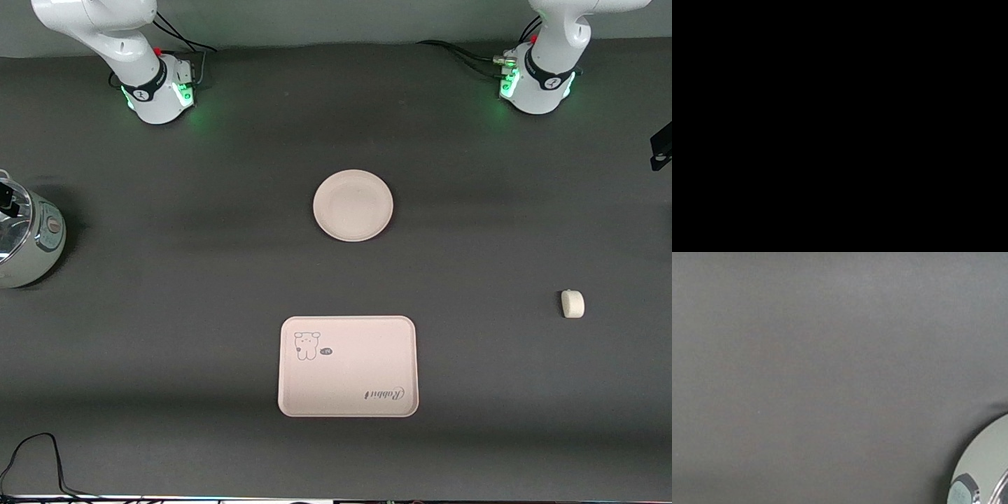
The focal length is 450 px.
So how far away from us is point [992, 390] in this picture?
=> roughly 590 mm
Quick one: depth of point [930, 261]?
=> roughly 572 mm
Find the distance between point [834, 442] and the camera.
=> roughly 583 mm
